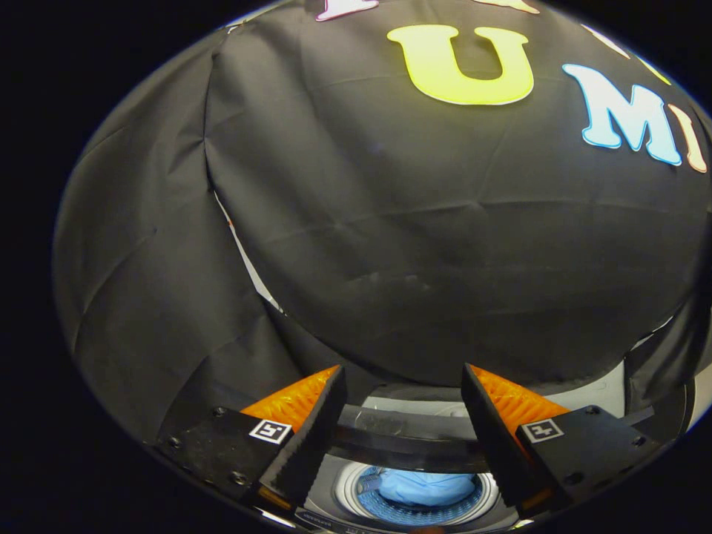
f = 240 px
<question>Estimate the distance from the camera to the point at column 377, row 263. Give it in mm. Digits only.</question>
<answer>629</answer>
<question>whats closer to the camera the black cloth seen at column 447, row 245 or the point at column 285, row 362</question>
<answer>black cloth seen at column 447, row 245</answer>
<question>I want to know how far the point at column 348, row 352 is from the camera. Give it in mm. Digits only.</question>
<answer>862</answer>
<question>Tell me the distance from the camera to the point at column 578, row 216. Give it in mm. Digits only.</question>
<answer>395</answer>
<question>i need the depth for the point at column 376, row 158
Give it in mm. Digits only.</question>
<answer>494</answer>
